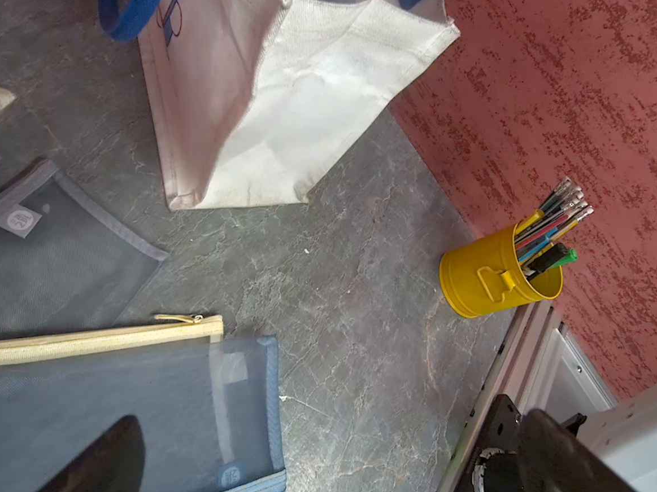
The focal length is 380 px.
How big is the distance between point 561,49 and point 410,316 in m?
0.367

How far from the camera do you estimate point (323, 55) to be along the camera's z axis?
0.243 metres

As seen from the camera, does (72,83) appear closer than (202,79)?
No

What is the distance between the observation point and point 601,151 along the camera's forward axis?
489 millimetres

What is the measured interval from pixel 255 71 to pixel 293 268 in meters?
0.224

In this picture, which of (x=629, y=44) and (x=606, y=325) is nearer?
(x=629, y=44)

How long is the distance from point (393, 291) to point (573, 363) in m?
0.372

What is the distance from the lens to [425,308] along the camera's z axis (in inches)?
19.29

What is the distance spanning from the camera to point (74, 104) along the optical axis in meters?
0.336

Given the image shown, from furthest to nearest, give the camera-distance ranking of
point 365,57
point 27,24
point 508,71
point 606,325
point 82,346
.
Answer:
point 606,325, point 508,71, point 27,24, point 82,346, point 365,57

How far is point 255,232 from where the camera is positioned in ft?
1.298

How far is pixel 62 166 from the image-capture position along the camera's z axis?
0.319 metres

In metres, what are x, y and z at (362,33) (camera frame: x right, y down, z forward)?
(0.022, -0.127, 0.232)

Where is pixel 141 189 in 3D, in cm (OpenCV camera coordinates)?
(-17.0, -4.9, 34.7)

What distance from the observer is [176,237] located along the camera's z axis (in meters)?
0.352

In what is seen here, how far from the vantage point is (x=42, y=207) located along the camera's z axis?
299 mm

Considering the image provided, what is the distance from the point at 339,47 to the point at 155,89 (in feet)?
0.740

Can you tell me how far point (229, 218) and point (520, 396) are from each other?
1.462 ft

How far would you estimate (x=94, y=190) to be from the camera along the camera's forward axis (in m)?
0.327

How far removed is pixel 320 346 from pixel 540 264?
10.62 inches

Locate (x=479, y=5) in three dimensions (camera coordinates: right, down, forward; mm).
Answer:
(204, -306, 490)

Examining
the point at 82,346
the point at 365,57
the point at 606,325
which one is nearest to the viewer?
the point at 365,57

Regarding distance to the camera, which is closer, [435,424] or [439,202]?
[435,424]
